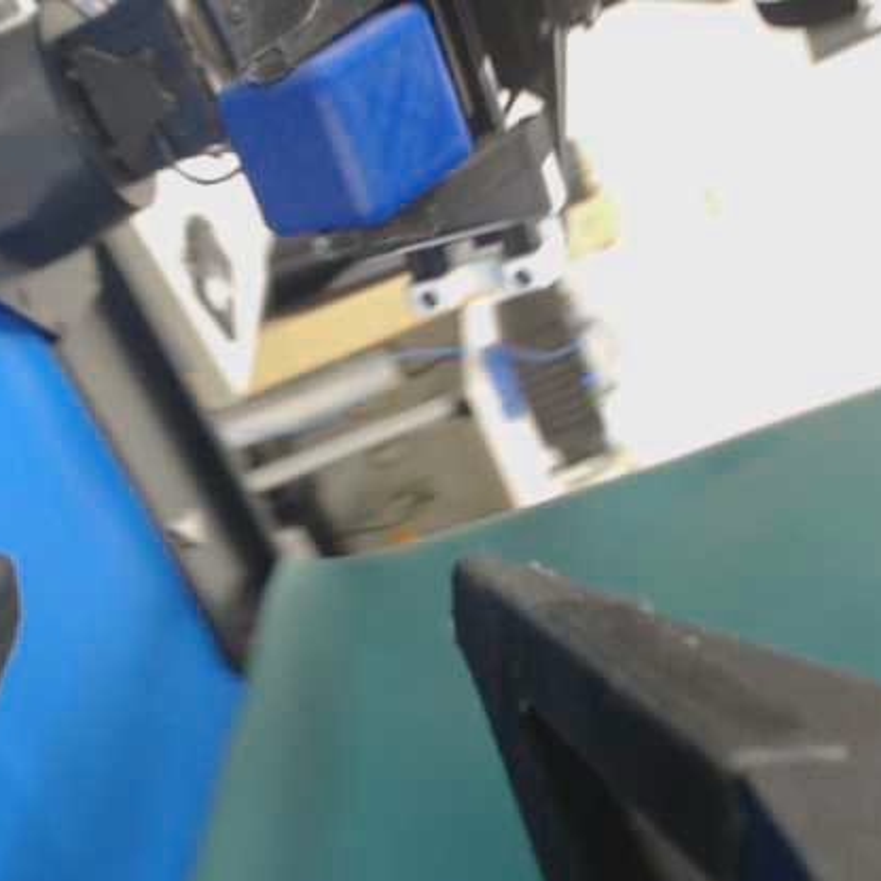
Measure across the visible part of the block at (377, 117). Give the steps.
Real span ≈ 5.4 cm
Endpoints: (248, 175), (452, 85)
Span in the image = sqrt((452 - 248)^2 + (175 - 85)^2) = 223 px
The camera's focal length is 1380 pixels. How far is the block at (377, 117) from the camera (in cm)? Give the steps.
Depth = focal length * real span / span in the image = 1380 * 5.4 / 223 = 33.4 cm
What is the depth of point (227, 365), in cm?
117.4
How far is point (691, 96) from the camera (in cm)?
254.4
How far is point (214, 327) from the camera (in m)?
1.175
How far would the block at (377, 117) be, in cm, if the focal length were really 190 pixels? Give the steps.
Depth = focal length * real span / span in the image = 190 * 5.4 / 223 = 4.6 cm
